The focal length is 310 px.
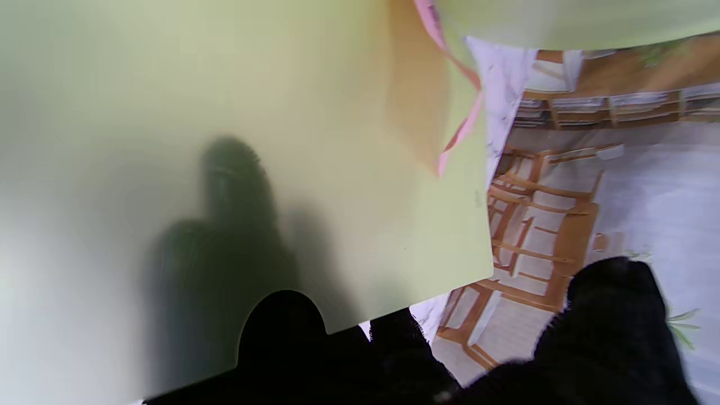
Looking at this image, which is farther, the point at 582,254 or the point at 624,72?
the point at 624,72

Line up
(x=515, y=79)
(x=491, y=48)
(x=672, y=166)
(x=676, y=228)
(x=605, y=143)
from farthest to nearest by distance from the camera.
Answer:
(x=605, y=143), (x=672, y=166), (x=676, y=228), (x=515, y=79), (x=491, y=48)

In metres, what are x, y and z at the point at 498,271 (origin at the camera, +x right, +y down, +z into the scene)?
(0.305, 0.136, 0.641)

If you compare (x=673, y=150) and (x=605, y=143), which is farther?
(x=605, y=143)

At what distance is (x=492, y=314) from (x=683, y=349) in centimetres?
26.7

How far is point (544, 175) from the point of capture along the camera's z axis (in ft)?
2.406

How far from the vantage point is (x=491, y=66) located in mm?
410

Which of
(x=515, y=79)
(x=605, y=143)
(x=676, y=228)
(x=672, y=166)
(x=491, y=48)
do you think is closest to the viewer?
(x=491, y=48)

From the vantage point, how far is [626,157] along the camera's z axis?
0.649 meters

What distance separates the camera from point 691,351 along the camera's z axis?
440 millimetres

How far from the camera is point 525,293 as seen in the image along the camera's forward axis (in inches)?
23.56

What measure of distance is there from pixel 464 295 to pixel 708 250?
0.400 metres

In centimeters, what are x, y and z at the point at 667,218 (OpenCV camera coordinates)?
(57.4, 2.2, 55.0)

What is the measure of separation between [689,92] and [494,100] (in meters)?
0.547

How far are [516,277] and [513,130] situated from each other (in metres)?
0.432

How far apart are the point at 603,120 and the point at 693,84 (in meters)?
0.162

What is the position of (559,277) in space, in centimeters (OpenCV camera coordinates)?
(40.0, 13.8, 59.1)

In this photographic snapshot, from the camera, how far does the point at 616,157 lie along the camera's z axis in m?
0.660

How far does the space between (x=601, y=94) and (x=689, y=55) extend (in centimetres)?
17.2

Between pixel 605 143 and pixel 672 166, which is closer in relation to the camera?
pixel 672 166

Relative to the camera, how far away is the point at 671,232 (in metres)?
0.535

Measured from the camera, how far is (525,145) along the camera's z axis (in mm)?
808

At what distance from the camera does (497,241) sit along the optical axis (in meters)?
0.676
